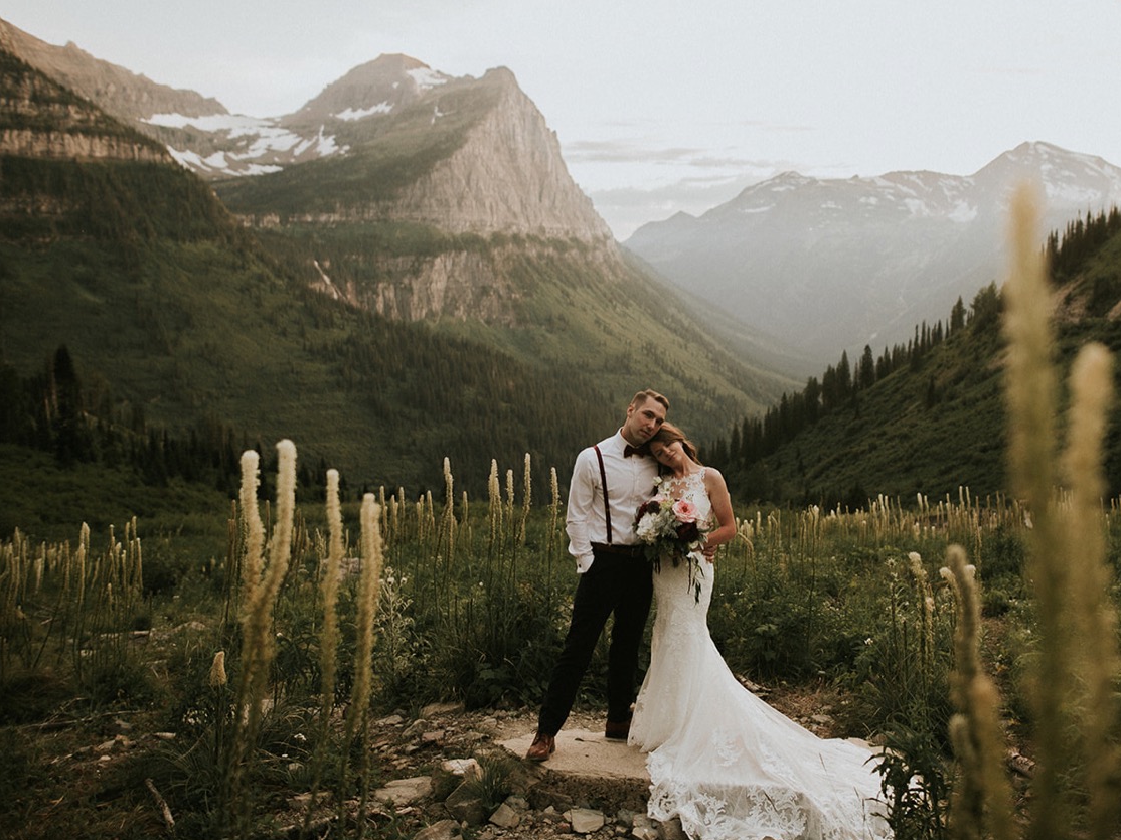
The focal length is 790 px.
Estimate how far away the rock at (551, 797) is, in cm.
597.3
